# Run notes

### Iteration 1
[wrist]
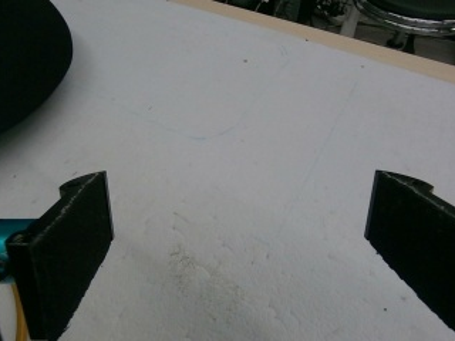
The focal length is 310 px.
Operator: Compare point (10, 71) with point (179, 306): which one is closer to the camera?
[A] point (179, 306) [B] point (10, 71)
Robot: [A]
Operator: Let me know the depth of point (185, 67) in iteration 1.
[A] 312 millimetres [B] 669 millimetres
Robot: [A]

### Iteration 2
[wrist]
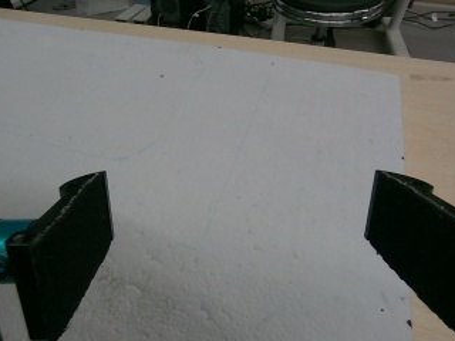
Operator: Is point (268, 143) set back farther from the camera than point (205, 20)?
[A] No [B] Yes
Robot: [A]
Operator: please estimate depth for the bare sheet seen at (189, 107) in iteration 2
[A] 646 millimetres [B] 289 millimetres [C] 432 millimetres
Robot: [B]
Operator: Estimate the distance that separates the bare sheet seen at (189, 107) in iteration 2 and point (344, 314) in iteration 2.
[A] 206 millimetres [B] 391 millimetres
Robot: [A]
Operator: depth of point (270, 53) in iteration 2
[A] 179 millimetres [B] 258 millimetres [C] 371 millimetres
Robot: [C]
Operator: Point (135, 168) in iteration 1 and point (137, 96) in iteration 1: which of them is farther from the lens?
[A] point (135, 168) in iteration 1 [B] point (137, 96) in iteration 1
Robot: [B]
